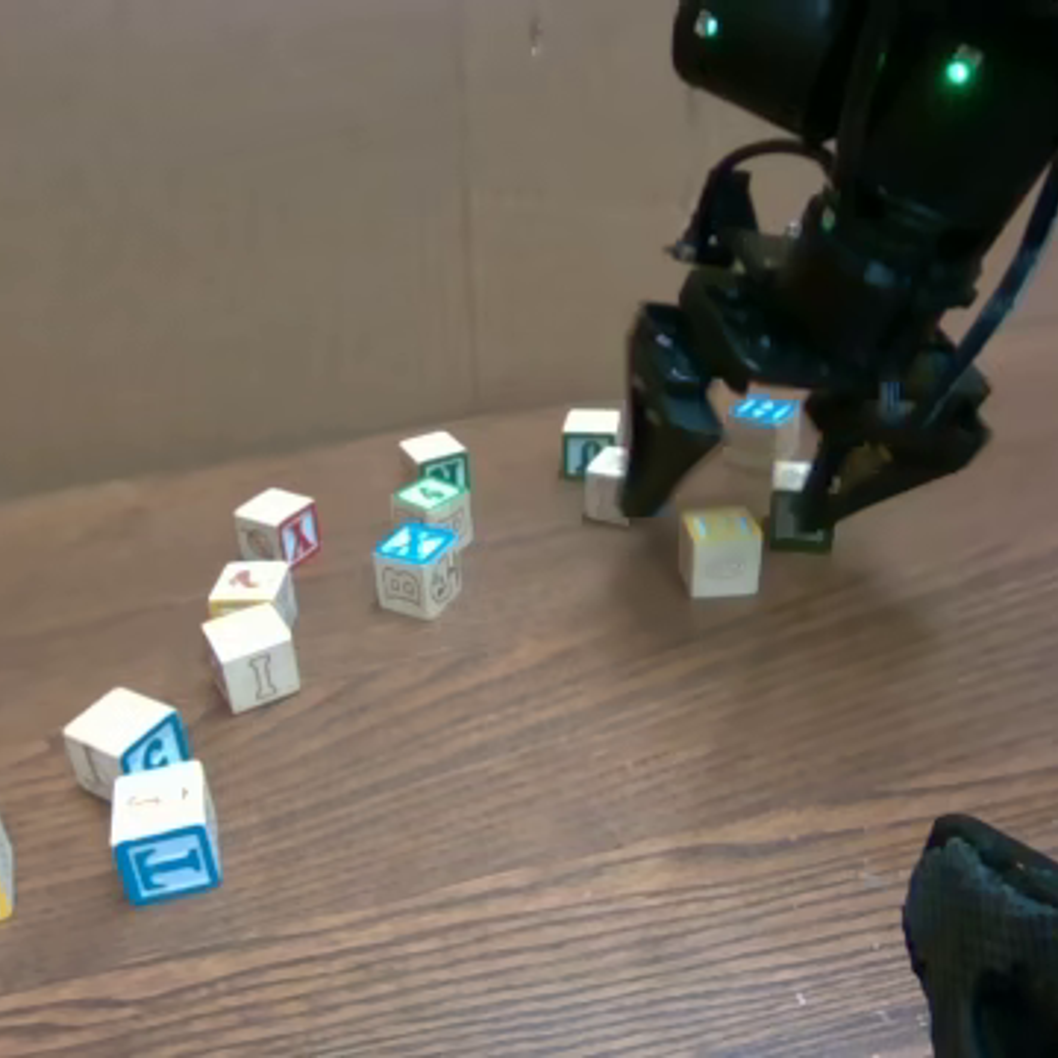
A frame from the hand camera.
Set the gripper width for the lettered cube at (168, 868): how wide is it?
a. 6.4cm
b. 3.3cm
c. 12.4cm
b.

